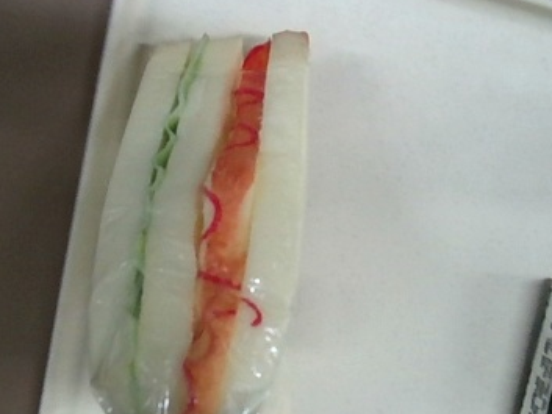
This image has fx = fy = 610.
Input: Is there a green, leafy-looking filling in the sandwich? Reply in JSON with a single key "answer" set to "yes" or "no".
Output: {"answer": "yes"}
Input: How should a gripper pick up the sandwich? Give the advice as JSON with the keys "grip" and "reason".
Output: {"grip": "close gently and lift slowly", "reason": "the bread is soft and could be squashed"}
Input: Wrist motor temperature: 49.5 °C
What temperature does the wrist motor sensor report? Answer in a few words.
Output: 49.5 °C
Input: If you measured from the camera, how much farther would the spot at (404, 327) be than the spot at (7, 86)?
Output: 4.2 cm, approximately.
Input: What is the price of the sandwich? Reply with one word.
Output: Unknown
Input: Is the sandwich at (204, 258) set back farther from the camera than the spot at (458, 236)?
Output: no
